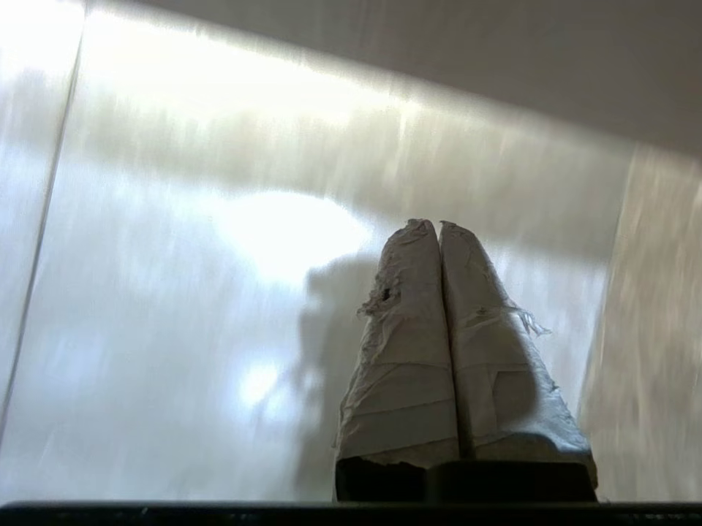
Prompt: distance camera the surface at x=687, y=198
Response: About 39.6 centimetres.

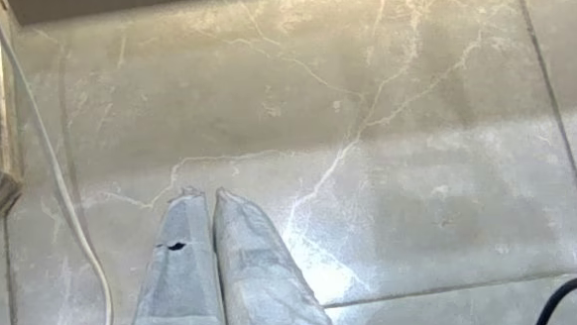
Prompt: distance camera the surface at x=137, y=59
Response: About 70.8 centimetres.

